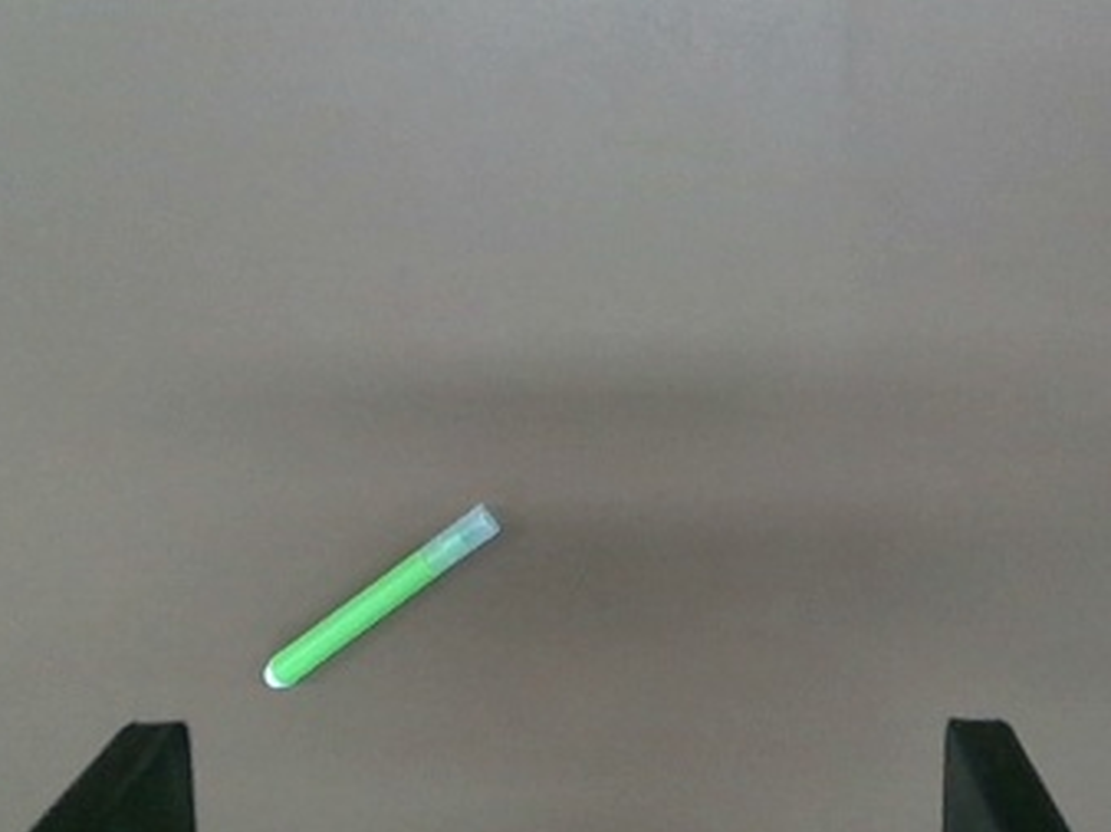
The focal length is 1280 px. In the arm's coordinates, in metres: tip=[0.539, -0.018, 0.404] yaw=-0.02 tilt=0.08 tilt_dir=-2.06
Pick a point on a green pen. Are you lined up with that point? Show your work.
Green pen: at (478, 524)
Where the gripper would land: (663, 257)
Offset right in the image ≈ -0.088 m
Offset up in the image ≈ -0.122 m
Image right, in the arm's axes = (cos(yaw), sin(yaw)) = (cos(-0.02), sin(-0.02)) = (1.000, -0.020)
Image up, in the arm's axes = (-sin(yaw), cos(yaw)) = (0.020, 1.000)
Move = offset right · image right + offset up · image up = -0.088 · (1.000, -0.020) + (-0.122) · (0.020, 1.000) = (-0.090, -0.120) m
New position = tip + move = (0.539, -0.018) + (-0.090, -0.120) = (0.449, -0.138) m
Length of the move = √((-0.090)² + (-0.120)²) = 0.150 m
Lined up (within 0.02 m)? 0.150 ≥ 0.02, so no
